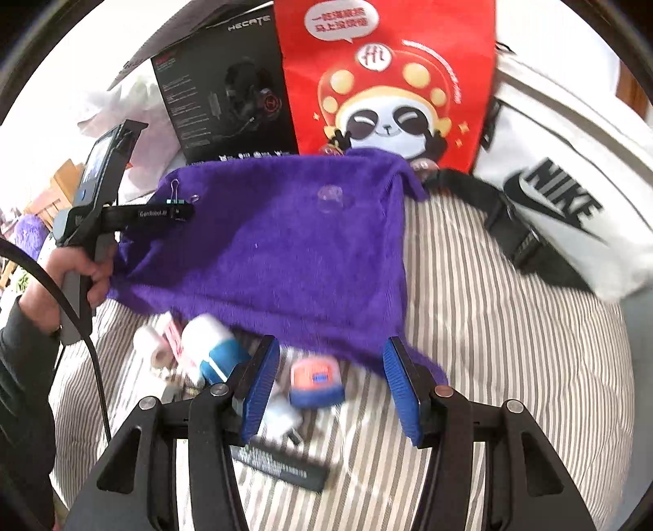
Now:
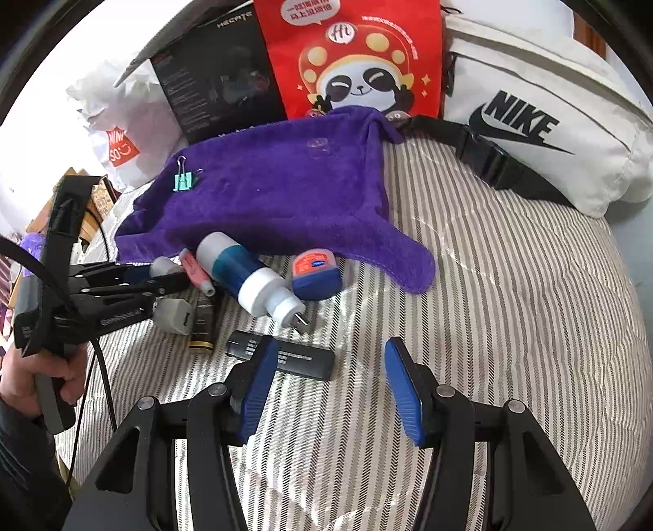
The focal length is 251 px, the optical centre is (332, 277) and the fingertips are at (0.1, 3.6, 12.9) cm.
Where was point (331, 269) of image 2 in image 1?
[335, 386]
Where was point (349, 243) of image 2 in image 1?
[355, 349]
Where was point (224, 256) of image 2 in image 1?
[215, 355]
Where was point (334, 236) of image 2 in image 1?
[339, 340]
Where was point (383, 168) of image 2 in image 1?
[404, 237]
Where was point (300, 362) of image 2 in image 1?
[294, 476]
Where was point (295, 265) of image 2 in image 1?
[294, 373]
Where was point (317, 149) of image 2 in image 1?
[329, 201]
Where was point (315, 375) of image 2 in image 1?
[308, 486]
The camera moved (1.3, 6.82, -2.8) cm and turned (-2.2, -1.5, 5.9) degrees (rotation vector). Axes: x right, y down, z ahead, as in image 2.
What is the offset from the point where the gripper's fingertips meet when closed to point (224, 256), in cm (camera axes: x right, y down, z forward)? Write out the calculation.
Match in image 1: (215, 355)
Lens distortion: too large to triangulate
Depth ~ 17.7 cm
Right of the camera ~ -8.1 cm
Down from the camera ~ -1.6 cm
From the fingertips = (right, down, depth) - fingertips = (-8.1, -1.6, 17.7) - (0.1, 3.6, 12.9) = (-8.2, -5.2, 4.8) cm
Between the fingers? no
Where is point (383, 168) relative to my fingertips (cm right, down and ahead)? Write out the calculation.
Match in image 1: (404, 237)
Lens distortion: too large to triangulate
Depth ~ 25.1 cm
Right of the camera ~ 5.6 cm
Down from the camera ~ -11.9 cm
From the fingertips = (right, down, depth) - fingertips = (5.6, -11.9, 25.1) - (0.1, 3.6, 12.9) = (5.5, -15.5, 12.2) cm
Between the fingers? no
